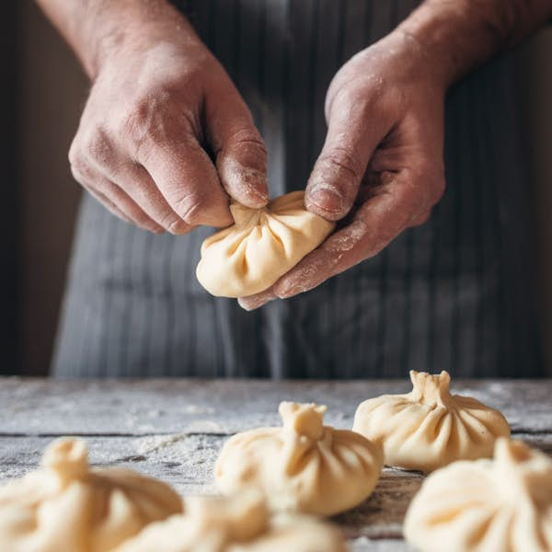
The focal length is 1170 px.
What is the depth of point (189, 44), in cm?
65.1
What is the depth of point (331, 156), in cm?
61.2
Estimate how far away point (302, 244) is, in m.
0.605
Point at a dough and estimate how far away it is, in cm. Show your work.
Position in the image: (235, 530)
Edge pixels: (118, 548), (339, 532)
Apparent size = √((339 − 118)² + (548 − 532)²) = 222 px
Real size ≈ 8.3 cm
Depth = focal length × real size / apparent size = 1170 × 8.3 / 222 = 43.7 cm
